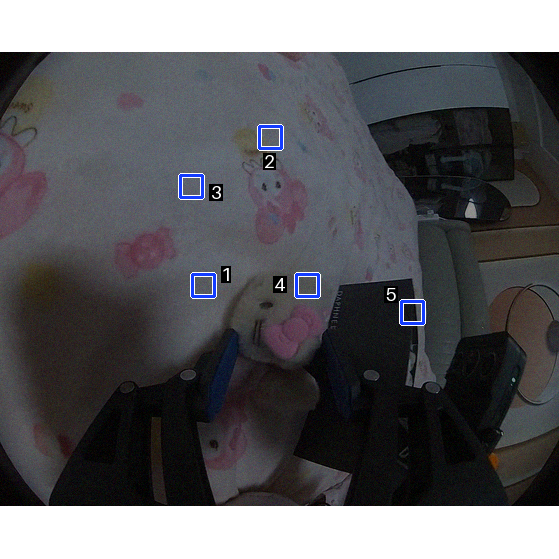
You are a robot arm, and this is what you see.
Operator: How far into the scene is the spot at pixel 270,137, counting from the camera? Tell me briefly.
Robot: Somewhere near 0.171 meters.
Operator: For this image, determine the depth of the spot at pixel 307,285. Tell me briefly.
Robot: It's 0.129 meters away.
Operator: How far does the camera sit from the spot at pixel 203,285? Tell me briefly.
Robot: The camera is 0.115 meters from the spot at pixel 203,285.
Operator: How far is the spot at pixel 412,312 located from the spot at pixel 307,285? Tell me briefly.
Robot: Looks like 0.165 meters.
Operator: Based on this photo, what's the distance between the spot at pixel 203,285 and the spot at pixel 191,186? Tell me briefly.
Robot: Somewhere around 0.058 meters.
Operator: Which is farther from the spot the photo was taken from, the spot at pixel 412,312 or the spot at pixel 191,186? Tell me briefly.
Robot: The more distant is the spot at pixel 412,312.
